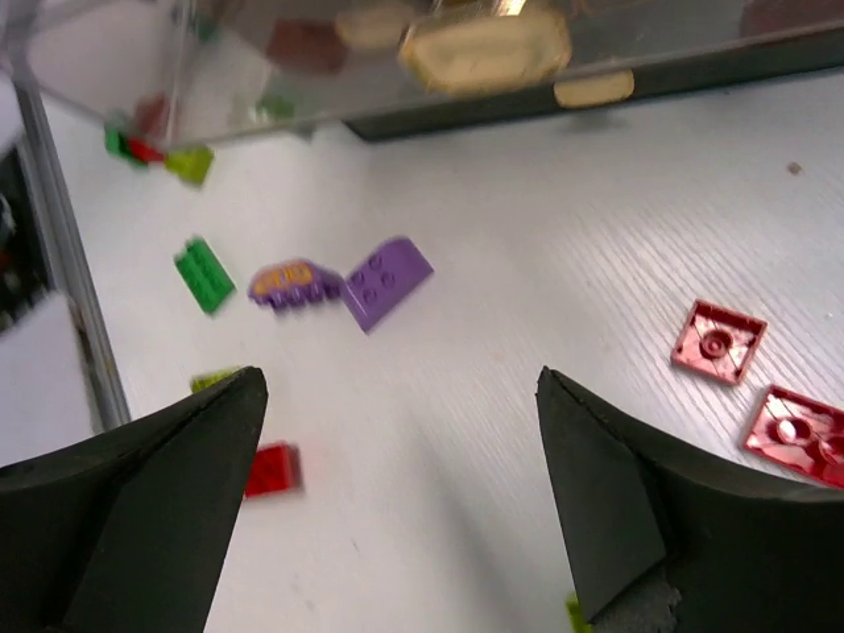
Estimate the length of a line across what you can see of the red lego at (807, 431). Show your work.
Physical span ≈ 3.2 cm
Edge pixels: (792, 468), (819, 402)
Span in the image = √((819 − 792)² + (468 − 402)²) = 71 px
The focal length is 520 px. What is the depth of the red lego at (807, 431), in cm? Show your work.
Depth = focal length × physical span ÷ span in the image = 520 × 3.2 ÷ 71 = 23.4 cm
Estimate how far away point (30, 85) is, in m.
0.174
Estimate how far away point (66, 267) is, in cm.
52.5
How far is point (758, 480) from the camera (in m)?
0.075
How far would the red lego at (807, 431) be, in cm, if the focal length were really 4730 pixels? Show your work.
Depth = focal length × physical span ÷ span in the image = 4730 × 3.2 ÷ 71 = 213.2 cm
